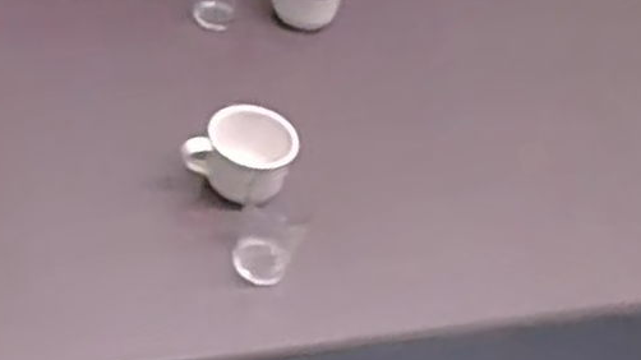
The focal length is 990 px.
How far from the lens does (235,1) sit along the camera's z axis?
1255mm

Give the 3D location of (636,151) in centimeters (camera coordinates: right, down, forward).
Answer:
(37.5, -3.7, 126.3)

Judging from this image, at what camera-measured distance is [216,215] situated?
101.2 cm

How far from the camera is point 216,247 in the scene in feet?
3.31

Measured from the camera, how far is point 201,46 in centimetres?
122.1

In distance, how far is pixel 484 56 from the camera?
1258 millimetres

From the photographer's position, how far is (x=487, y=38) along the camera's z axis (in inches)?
50.50

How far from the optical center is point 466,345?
0.97m

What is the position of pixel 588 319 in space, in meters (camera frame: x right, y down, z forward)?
(0.258, 0.135, 1.037)

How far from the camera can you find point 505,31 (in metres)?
1.31

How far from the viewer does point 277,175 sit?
999 mm
